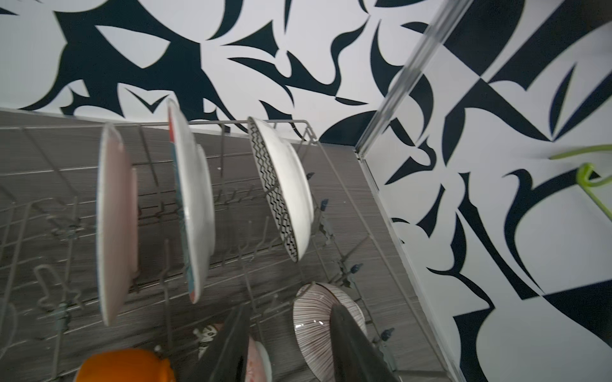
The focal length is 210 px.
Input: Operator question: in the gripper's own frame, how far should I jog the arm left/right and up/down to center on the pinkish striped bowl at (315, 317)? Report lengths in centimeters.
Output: right 2.7, down 19.1
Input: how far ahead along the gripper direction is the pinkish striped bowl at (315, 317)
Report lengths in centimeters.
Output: 13.3
